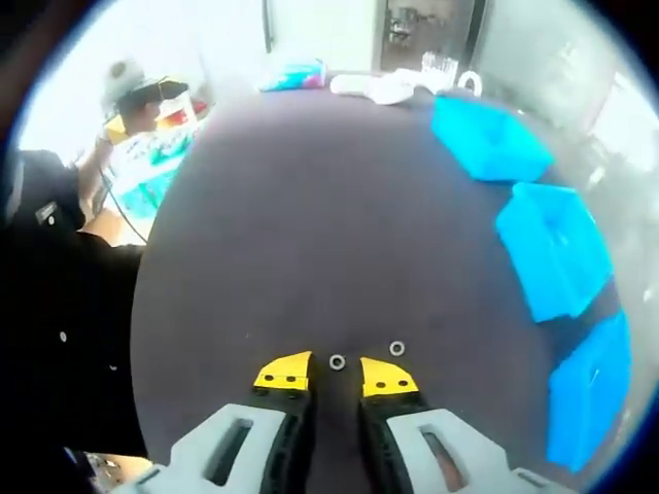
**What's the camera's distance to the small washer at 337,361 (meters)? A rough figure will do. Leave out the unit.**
0.12

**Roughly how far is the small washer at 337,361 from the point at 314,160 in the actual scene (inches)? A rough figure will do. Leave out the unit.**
7

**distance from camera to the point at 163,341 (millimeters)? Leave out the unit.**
121

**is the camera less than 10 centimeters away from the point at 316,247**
No

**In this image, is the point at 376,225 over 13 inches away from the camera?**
No

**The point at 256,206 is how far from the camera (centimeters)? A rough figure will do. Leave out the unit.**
18

